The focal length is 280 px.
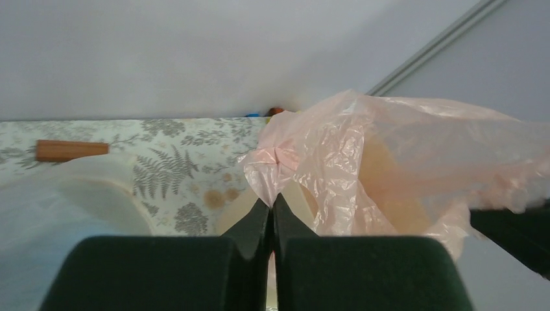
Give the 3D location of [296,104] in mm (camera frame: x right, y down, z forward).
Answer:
(51, -141, 731)

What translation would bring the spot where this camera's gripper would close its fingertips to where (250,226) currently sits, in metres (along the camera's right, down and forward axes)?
(-0.006, 0.004, -0.055)

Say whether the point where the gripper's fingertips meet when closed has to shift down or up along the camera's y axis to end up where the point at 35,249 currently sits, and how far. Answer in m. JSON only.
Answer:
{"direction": "down", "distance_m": 0.047}

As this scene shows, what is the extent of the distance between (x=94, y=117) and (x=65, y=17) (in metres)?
0.207

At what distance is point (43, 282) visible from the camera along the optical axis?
0.601ft

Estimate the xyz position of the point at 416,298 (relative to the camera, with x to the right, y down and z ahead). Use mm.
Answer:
(15, 15, 30)

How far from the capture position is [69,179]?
273mm

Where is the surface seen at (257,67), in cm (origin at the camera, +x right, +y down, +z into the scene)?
(-3.6, -17.0, 52.2)

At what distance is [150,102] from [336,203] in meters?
0.428

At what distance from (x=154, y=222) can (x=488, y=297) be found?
2.693ft

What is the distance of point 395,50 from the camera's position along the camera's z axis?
26.46 inches

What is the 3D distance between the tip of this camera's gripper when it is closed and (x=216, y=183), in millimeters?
411

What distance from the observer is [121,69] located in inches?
15.79

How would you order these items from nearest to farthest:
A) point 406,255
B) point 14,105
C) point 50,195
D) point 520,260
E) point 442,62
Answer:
1. point 406,255
2. point 50,195
3. point 520,260
4. point 14,105
5. point 442,62

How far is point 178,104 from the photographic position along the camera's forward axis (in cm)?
53.3

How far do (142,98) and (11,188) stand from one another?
0.265 meters

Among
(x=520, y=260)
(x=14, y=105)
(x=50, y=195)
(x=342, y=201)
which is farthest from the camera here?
(x=14, y=105)

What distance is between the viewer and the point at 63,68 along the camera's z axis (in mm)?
362

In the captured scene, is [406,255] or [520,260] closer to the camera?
[406,255]

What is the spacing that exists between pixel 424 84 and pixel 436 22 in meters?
0.170

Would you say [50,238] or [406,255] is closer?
[406,255]

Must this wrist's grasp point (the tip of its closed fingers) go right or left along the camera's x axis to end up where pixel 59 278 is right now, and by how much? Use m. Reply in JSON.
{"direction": "left", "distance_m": 0.022}

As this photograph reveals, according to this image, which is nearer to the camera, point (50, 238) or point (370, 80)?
point (50, 238)

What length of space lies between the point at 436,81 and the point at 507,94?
6.07 inches

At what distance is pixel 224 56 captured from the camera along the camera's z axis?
1.503 feet

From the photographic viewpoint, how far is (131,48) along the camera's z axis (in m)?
0.375

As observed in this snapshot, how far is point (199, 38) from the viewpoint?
1.324ft
